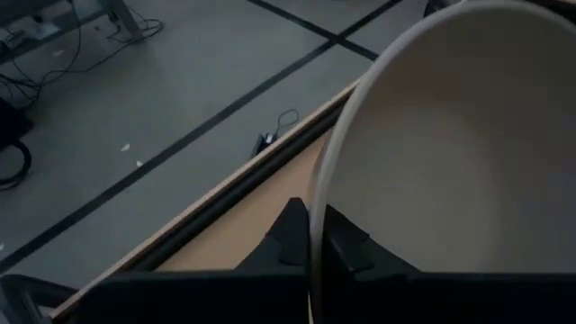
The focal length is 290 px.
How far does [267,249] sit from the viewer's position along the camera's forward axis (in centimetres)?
6.8

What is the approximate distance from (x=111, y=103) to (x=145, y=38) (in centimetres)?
75.5

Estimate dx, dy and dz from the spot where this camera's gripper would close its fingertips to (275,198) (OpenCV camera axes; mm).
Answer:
(-28, 23, 258)

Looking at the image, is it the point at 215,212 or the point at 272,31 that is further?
the point at 272,31

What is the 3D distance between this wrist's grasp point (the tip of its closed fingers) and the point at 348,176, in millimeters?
23

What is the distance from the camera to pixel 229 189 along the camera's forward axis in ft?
1.217

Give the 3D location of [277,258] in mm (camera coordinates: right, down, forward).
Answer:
(-3, 20, 64)

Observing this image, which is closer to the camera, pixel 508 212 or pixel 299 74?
pixel 508 212

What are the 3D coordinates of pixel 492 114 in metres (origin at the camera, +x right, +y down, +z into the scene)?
(0.097, -0.024, 0.138)

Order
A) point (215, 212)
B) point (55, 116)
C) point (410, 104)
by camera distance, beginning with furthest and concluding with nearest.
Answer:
point (55, 116)
point (215, 212)
point (410, 104)

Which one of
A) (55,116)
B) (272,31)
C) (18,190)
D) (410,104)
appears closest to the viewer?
(410,104)

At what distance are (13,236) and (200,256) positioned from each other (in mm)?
1540

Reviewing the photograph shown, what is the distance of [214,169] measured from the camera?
144.0 cm

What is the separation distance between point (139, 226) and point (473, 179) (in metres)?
1.402

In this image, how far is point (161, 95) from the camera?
182.4 centimetres

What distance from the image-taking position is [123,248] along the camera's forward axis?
123.0 centimetres

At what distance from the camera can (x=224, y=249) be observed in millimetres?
334

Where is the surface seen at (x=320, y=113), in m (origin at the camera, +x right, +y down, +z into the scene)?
(0.046, -0.077, 0.438)

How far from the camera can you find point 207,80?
1.875m

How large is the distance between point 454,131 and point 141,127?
1.805 metres

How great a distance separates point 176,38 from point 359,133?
249.6cm

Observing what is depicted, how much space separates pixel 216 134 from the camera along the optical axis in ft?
5.202

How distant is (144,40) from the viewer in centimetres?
224.9

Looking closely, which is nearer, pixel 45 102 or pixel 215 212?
pixel 215 212

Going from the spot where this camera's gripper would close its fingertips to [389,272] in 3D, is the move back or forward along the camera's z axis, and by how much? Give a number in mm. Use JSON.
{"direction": "back", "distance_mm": 51}

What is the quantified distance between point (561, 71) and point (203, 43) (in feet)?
7.626

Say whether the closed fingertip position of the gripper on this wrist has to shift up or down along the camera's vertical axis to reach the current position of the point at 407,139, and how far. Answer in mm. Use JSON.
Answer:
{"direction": "up", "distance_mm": 30}
